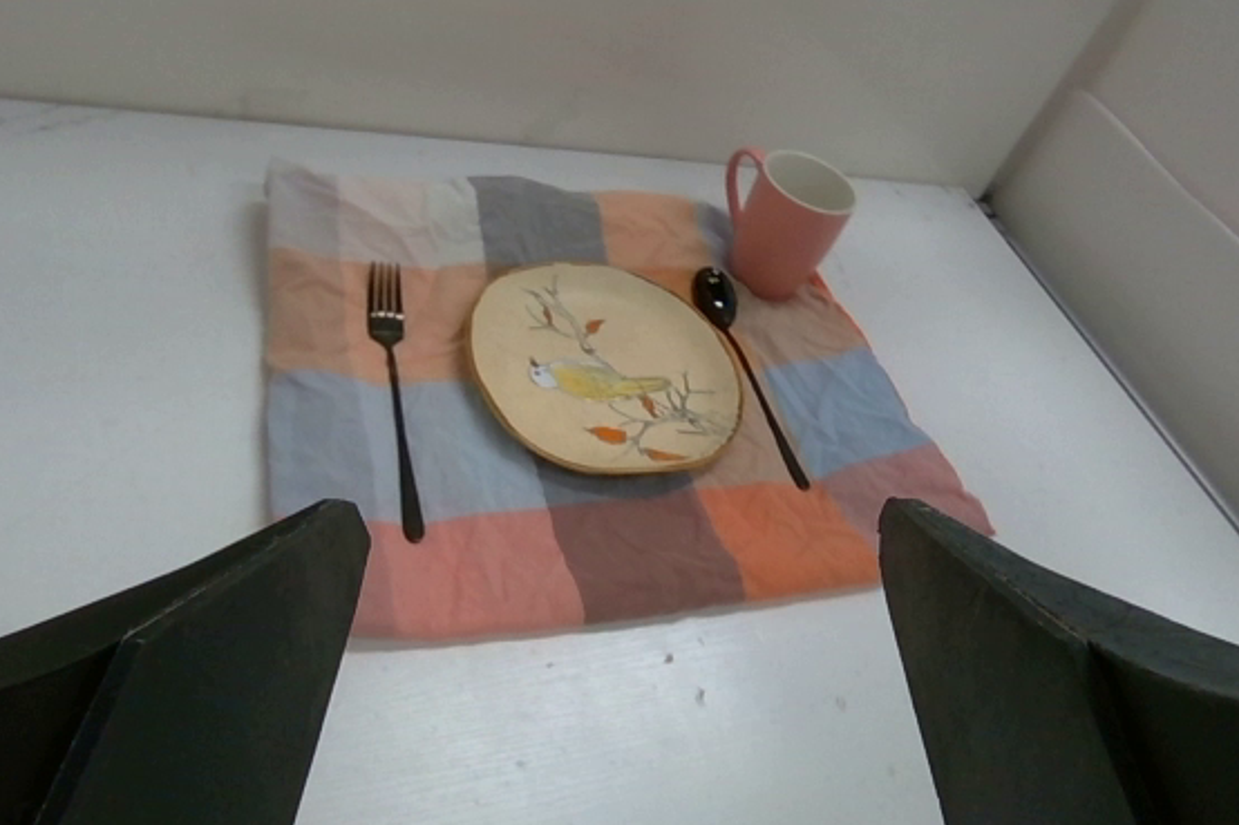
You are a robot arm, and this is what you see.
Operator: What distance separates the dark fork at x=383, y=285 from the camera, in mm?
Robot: The depth is 588 mm.
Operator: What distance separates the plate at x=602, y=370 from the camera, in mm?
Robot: The depth is 614 mm.
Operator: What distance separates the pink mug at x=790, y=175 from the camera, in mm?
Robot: The depth is 724 mm.
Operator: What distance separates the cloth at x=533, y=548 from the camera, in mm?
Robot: The depth is 509 mm.
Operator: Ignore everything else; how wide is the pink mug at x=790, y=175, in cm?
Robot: Maybe 8.8 cm.
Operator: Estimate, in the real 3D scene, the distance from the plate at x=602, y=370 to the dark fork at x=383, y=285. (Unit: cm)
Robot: Just about 15.9 cm.
